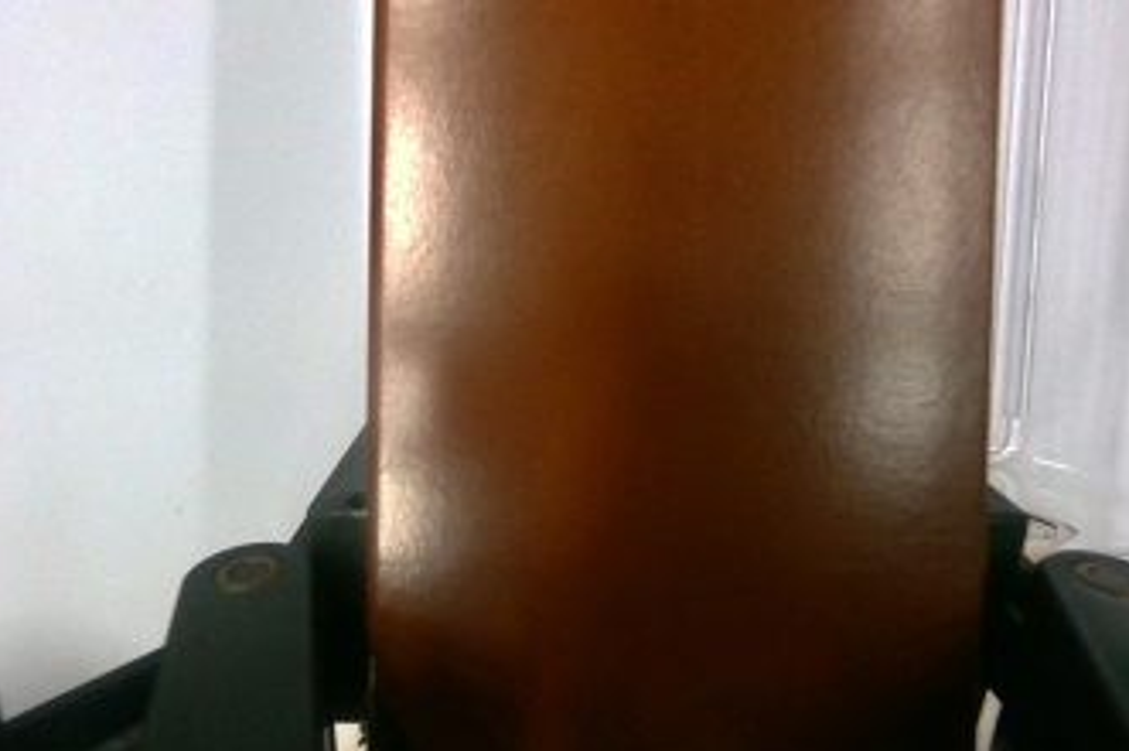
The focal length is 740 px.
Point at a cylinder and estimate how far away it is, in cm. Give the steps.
Pixel: (677, 411)
Edge pixels: (373, 409), (987, 409)
Apparent span = 987 − 373 = 614 px
True span ≈ 5.7 cm
Distance from the camera = focal length × true span / apparent span = 740 × 5.7 / 614 = 6.9 cm
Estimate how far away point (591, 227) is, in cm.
6.7
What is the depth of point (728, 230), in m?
0.066
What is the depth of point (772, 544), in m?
0.069
